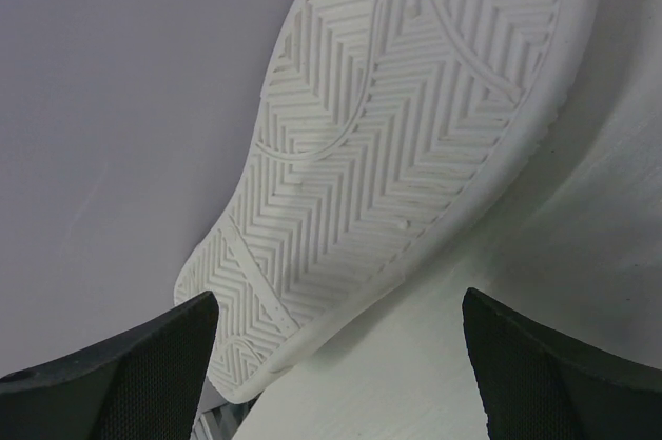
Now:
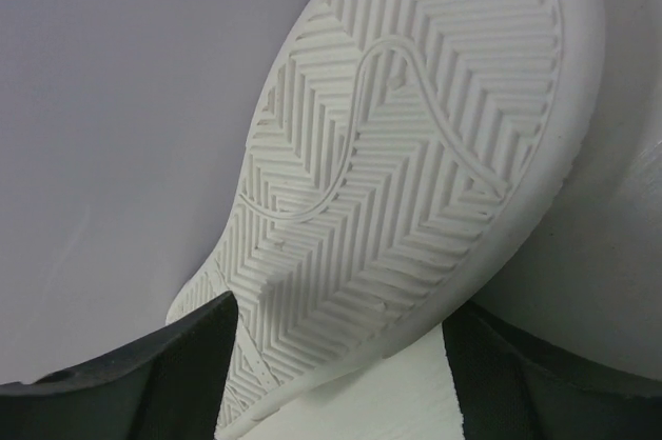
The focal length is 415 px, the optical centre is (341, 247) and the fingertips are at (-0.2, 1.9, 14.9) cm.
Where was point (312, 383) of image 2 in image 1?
[333, 321]
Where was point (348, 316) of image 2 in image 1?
[370, 242]
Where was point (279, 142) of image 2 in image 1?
[297, 86]
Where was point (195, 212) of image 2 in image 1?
[210, 167]
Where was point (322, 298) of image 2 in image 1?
[342, 229]
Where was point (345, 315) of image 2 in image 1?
[367, 241]
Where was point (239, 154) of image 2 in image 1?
[254, 105]
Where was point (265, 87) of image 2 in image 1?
[280, 35]
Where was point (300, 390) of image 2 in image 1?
[321, 329]
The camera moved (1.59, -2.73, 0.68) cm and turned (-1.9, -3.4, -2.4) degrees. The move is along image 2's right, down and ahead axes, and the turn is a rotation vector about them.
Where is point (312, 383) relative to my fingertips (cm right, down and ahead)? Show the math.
Match in image 1: (333, 321)
Lens distortion: small
With the camera's turn undone = (333, 321) rotated by (1.9, 3.4, 2.4) degrees = (355, 307)
Disparity in y = 307 - 383 = -76 px
Pixels from centre = 307 - 247 = 60 px
Depth = (focal length × move down - pixels from centre × move ahead) / disparity = (415 × (-2.73) - 60 × 0.68) / (-76) = (-1132.95 - 40.8) / (-76) = -1173.75 / (-76) = 15.4 cm
Right of the camera = (x - centre x) × depth / focal length = (312 - 341) × 15.4 / 415 = -1.1 cm
Down from the camera = (y - centre y) × depth / focal length = (383 - 247) × 15.4 / 415 = 5.0 cm
From the fingertips = (right, down, depth) - fingertips = (-1.1, 5.0, 15.4) - (-0.2, 1.9, 14.9) = (-0.9, 3.1, 0.5) cm
Between the fingers? no
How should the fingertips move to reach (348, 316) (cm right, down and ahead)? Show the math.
Match in image 1: (370, 242)
Lens distortion: small
With the camera's turn undone = (370, 242) rotated by (1.9, 3.4, 2.4) degrees = (395, 230)
Disparity in y = 230 - 316 = -86 px
Pixels from centre = 230 - 247 = -17 px
Depth = (focal length × move down - pixels from centre × move ahead) / disparity = (415 × (-2.73) - (-17) × 0.68) / (-86) = (-1132.95 - (-11.56)) / (-86) = -1121.39 / (-86) = 13.0 cm
Right of the camera = (x - centre x) × depth / focal length = (348 - 341) × 13.0 / 415 = 0.2 cm
Down from the camera = (y - centre y) × depth / focal length = (316 - 247) × 13.0 / 415 = 2.2 cm
From the fingertips = (right, down, depth) - fingertips = (0.2, 2.2, 13.0) - (-0.2, 1.9, 14.9) = (0.4, 0.3, -1.9) cm
Between the fingers? maybe
